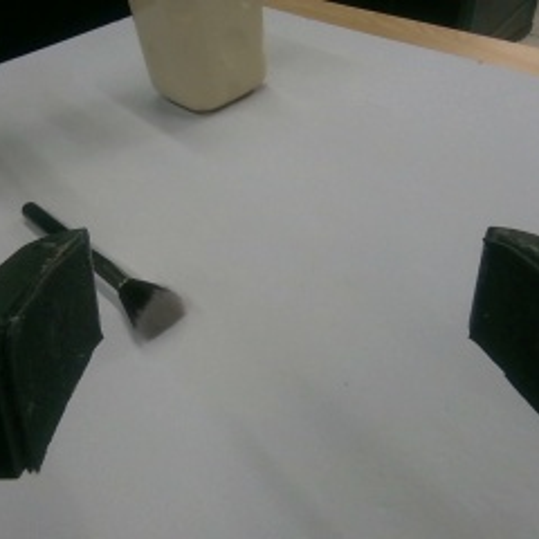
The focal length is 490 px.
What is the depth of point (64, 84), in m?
0.48
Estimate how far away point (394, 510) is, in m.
0.17
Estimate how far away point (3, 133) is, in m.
0.42
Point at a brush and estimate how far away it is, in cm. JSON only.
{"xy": [113, 277], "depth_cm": 25.4}
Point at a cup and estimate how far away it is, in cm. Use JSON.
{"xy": [203, 46], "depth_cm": 35.4}
